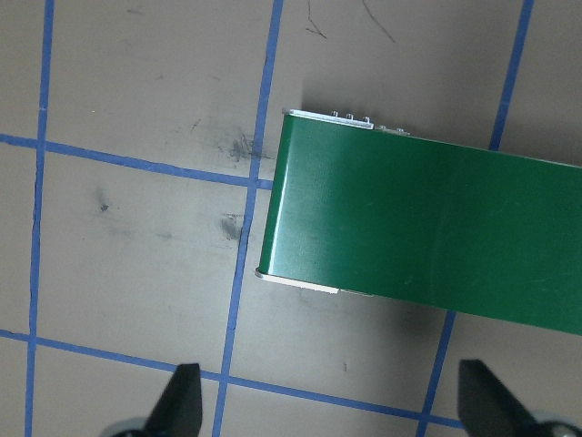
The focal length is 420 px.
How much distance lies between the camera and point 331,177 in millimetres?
382

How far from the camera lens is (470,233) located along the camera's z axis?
1.249ft

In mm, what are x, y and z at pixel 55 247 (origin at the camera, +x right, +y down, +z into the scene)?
(-281, 37, 491)

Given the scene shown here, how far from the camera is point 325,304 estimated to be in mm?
479

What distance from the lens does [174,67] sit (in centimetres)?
44.5

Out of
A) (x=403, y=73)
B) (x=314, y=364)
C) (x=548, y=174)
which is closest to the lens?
(x=548, y=174)

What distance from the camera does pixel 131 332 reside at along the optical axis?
50.4 centimetres

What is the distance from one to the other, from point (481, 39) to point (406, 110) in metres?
0.098

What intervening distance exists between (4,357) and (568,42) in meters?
0.733

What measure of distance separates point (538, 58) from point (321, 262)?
297 millimetres

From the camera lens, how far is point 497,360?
475 millimetres

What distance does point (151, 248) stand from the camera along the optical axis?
1.583ft

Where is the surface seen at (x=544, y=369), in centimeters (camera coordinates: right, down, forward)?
(28.0, 17.3, 47.3)

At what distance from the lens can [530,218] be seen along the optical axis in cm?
37.5

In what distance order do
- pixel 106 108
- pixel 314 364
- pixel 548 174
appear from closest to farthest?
pixel 548 174 < pixel 106 108 < pixel 314 364

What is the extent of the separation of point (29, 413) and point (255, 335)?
31.9 cm

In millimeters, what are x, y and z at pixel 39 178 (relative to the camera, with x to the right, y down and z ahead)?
(-292, -42, 478)

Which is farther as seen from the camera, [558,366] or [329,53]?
[558,366]

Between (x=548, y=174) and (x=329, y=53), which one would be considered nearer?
(x=548, y=174)

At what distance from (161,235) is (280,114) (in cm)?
19.2

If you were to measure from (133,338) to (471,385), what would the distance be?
0.457m

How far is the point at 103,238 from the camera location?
485 mm
